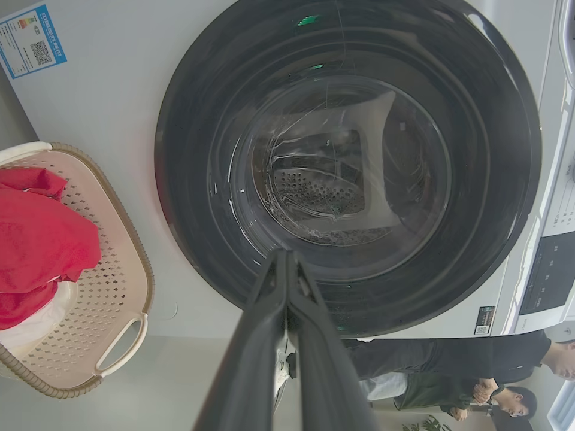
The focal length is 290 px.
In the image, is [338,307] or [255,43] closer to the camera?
[255,43]

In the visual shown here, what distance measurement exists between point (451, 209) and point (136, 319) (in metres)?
0.484

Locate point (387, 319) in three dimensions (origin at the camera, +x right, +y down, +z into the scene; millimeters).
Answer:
(152, 158, 435)

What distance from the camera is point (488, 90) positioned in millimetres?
308

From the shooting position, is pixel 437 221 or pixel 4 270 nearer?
pixel 4 270

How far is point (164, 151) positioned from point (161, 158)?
0.011 m

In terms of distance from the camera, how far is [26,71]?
0.354 m

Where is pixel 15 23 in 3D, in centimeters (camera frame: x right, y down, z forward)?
(-31.5, -22.4, 33.2)

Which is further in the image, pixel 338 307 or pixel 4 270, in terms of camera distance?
pixel 338 307

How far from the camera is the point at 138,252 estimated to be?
435 millimetres

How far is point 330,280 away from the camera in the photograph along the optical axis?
474 mm

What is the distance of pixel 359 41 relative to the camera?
310 mm

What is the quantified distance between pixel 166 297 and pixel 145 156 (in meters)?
0.245

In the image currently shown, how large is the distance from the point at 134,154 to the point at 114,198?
0.069m

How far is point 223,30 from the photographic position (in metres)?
0.305

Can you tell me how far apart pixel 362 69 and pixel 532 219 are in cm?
30.5

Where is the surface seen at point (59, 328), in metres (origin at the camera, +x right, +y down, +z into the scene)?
(-0.334, 0.165, 0.415)

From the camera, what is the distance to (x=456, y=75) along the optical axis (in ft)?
1.014

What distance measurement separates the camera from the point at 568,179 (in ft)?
1.185

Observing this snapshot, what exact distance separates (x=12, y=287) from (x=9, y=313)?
2.36 inches

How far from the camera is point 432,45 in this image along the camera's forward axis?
0.298m
